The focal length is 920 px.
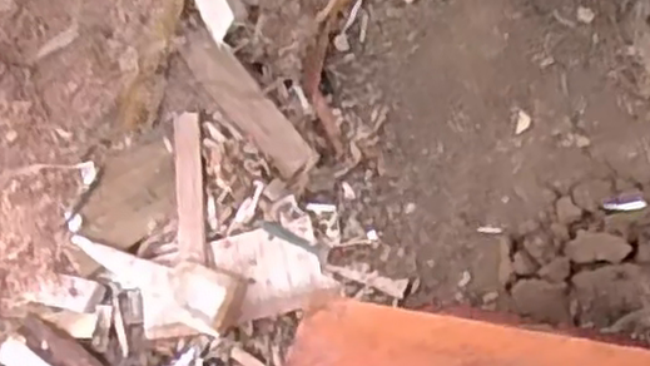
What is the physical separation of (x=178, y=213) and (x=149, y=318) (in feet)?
0.320

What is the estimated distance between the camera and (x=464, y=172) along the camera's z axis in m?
0.762

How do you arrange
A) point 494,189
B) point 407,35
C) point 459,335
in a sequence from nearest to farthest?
point 459,335, point 494,189, point 407,35

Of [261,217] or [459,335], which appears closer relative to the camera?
[459,335]

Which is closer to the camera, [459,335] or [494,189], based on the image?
[459,335]

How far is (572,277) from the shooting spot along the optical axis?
27.94 inches

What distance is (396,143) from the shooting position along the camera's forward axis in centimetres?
81.6

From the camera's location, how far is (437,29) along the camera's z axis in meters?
0.836

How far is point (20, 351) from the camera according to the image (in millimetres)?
803

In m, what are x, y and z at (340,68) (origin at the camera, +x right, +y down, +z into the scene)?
(0.014, -0.107, 0.860)

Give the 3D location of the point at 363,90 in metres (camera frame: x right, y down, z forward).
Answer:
(0.036, -0.085, 0.850)

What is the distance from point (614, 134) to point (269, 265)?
306 mm

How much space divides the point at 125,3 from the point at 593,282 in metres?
0.500

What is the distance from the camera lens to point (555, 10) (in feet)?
2.595

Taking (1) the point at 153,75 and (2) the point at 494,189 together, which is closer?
(2) the point at 494,189

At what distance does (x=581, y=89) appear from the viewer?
0.767 meters

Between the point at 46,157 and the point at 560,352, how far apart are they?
0.508 m

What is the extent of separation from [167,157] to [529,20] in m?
0.348

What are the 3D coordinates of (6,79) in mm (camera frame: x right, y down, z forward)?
(-295, -96, 848)

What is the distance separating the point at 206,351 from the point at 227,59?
0.883 feet

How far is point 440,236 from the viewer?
765 millimetres

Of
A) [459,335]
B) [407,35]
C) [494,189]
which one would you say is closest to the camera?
[459,335]

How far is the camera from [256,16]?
877mm
